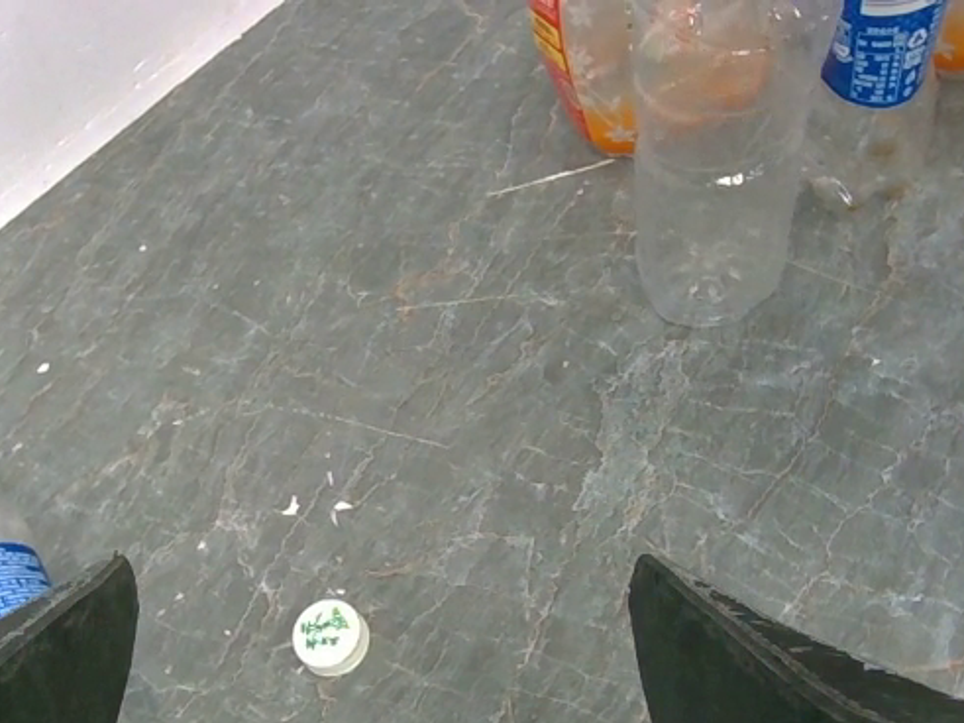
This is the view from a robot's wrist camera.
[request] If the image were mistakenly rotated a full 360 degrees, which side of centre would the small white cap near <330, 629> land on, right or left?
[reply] Left
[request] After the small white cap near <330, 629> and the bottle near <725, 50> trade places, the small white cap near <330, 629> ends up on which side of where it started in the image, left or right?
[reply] Right
